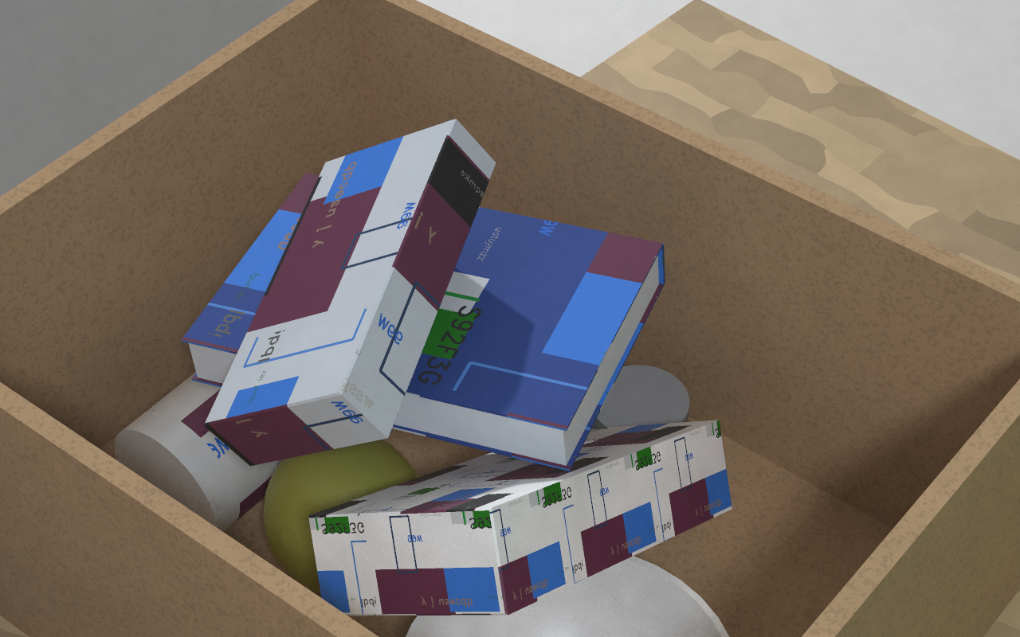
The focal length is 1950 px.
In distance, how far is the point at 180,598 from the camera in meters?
0.732

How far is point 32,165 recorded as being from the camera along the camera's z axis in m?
1.347

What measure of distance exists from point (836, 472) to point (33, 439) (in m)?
0.378

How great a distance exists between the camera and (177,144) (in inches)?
35.14

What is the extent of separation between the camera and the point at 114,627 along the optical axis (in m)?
0.795

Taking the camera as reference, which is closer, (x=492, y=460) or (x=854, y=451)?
(x=492, y=460)

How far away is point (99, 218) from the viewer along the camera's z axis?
0.872 m

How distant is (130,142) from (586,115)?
0.205 m

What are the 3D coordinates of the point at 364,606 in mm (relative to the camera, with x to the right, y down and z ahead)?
(-56, 111, 751)

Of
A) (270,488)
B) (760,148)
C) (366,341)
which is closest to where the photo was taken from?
(366,341)

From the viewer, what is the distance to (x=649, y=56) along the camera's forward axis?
1.178 m

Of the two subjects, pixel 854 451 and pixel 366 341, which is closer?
pixel 366 341

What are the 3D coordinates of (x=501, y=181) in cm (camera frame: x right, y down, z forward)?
(-0.4, -6.7, 95.1)

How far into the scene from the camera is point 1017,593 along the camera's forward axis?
2.904 feet

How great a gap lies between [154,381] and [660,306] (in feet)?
0.825

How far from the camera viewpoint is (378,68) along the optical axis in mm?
963

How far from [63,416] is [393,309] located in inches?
9.16
